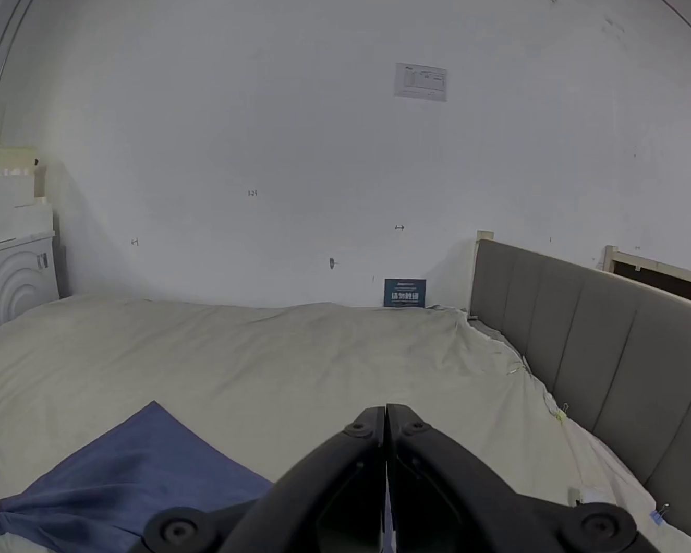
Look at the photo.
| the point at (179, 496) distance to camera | 12.9 in |
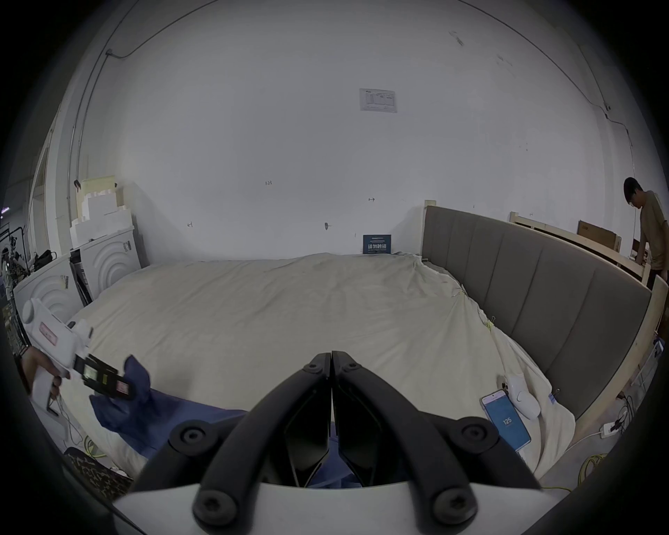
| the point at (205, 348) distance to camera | 17.4 in |
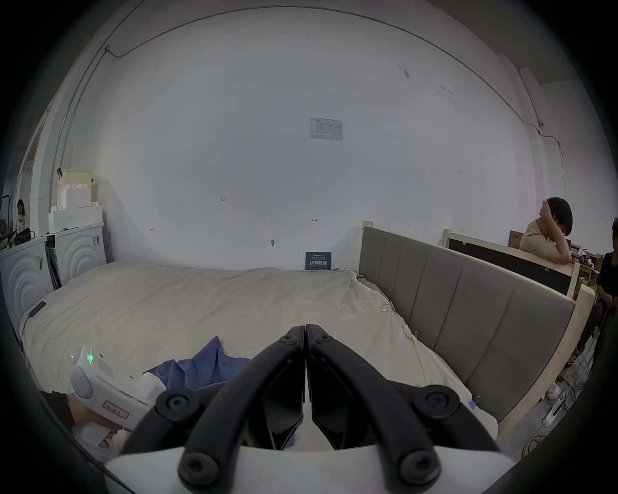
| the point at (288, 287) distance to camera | 35.5 in |
